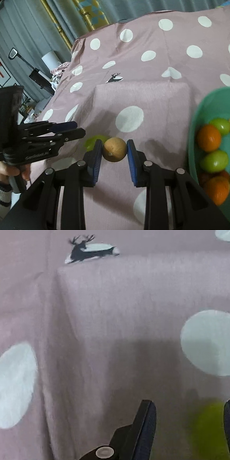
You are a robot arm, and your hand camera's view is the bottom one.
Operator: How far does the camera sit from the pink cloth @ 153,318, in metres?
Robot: 0.228
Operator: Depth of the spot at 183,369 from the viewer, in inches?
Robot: 7.8
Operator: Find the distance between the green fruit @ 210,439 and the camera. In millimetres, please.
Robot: 156
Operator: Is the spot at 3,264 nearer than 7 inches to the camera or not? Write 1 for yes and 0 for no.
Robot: 0
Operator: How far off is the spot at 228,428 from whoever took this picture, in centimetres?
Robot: 9.5
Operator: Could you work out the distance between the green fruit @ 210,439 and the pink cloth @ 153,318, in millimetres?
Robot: 122
